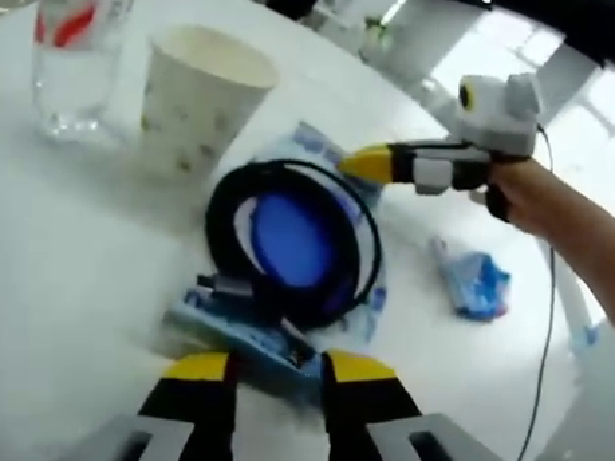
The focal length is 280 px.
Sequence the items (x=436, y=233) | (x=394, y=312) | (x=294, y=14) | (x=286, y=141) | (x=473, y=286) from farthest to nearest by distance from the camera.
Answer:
(x=294, y=14), (x=436, y=233), (x=473, y=286), (x=286, y=141), (x=394, y=312)

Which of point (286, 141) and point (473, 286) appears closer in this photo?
point (286, 141)

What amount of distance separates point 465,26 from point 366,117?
470.7 centimetres

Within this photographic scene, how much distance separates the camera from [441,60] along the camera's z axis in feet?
11.426

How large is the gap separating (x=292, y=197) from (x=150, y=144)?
9.4 centimetres

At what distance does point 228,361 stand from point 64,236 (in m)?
0.098

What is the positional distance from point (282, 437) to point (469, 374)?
0.210 m

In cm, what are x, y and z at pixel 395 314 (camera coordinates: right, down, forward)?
(6.9, 6.3, 20.3)

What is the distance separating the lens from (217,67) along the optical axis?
0.138m

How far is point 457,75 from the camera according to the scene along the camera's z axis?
125.88 inches

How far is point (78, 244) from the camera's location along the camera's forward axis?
0.102 meters

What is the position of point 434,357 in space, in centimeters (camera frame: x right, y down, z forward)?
(10.8, 10.3, 20.3)

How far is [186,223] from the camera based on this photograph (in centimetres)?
14.6

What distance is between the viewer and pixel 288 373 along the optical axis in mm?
122

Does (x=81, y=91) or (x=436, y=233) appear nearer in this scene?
(x=81, y=91)

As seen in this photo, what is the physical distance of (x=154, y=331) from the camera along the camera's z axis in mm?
105

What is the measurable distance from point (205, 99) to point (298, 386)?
144 millimetres

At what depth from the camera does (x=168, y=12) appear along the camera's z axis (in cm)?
32.4

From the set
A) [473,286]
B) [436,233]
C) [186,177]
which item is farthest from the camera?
[436,233]

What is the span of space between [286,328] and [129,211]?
0.331 feet

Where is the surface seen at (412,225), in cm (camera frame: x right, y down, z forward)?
(11.7, -0.5, 30.3)

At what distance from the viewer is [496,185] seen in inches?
8.52

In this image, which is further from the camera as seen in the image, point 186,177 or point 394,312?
point 394,312
